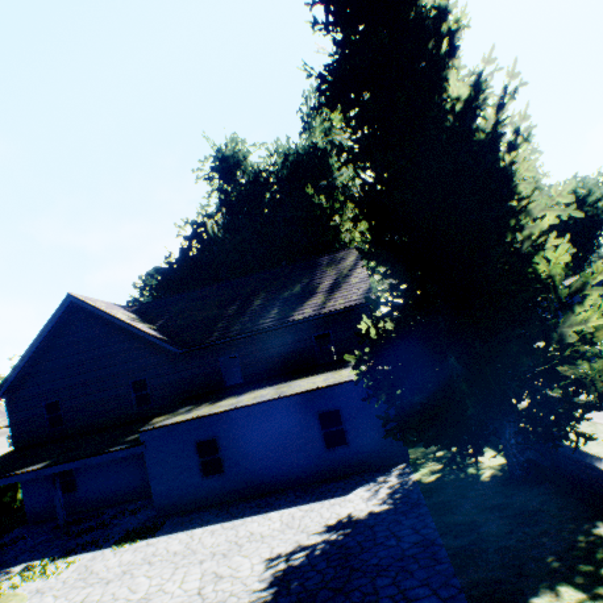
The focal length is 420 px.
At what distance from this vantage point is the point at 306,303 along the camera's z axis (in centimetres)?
2262

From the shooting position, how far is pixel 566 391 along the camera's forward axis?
8.99 metres

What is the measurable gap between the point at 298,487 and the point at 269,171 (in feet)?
93.2

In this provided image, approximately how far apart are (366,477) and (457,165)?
10346 mm

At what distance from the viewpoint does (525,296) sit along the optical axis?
9.07m

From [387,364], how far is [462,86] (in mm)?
6847

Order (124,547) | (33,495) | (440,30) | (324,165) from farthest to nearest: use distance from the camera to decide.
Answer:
(324,165) → (33,495) → (124,547) → (440,30)

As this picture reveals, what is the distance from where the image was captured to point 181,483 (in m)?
16.3

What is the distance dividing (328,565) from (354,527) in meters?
1.88

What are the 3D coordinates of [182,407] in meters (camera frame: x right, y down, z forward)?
(-5.42, 4.95, 19.32)

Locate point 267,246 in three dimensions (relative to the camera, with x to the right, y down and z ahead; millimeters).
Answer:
(-2195, -3543, 29570)

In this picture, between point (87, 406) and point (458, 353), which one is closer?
point (458, 353)

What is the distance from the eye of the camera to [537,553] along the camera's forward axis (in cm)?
645

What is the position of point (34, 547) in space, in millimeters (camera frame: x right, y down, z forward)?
(-10448, 9724, 16368)

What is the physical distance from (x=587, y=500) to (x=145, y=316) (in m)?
24.7

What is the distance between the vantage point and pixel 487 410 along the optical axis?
357 inches

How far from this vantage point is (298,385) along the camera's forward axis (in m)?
17.3

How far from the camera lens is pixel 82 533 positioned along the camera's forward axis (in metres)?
16.4

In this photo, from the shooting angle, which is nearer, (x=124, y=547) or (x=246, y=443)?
(x=124, y=547)

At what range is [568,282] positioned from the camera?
65.2 m

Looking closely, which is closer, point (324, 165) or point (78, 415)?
point (78, 415)

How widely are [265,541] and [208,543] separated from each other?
6.78 ft

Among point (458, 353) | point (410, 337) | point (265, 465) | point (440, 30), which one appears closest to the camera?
point (458, 353)
